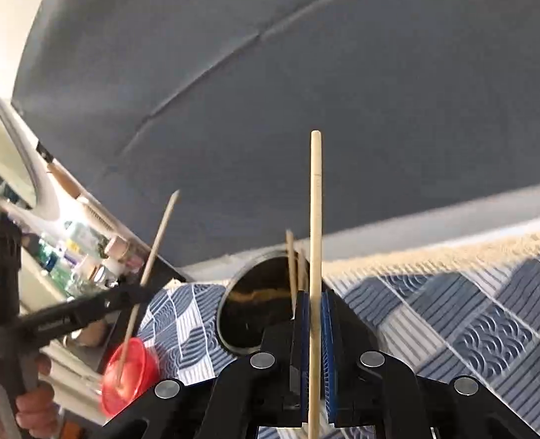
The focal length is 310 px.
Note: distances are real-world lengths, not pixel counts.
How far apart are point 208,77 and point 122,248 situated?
21.56 inches

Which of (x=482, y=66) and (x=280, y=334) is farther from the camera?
(x=482, y=66)

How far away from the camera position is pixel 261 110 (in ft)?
1.138

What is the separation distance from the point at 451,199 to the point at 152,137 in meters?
0.442

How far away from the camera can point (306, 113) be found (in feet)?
1.092

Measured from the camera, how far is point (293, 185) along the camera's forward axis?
1.407 feet

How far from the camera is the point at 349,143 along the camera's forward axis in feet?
1.136

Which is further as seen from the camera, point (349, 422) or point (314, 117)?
point (314, 117)

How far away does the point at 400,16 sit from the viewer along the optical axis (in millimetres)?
214

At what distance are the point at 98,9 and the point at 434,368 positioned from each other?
589 millimetres

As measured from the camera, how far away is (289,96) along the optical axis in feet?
1.057

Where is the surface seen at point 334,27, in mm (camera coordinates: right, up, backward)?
(56, 183, -246)

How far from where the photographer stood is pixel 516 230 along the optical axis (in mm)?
285

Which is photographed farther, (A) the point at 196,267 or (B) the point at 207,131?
(A) the point at 196,267

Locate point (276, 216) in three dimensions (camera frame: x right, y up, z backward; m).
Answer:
(0.011, 0.004, -0.494)

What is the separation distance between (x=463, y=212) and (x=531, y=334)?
0.197m

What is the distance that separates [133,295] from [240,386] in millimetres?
200

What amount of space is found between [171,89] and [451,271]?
417 millimetres

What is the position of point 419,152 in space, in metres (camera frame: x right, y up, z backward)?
(0.172, 0.080, -0.321)

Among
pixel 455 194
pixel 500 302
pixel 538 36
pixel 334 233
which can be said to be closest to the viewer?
pixel 538 36

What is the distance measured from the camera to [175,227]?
0.621 m

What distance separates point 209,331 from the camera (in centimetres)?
51.9

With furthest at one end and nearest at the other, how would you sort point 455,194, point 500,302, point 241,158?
point 241,158
point 455,194
point 500,302
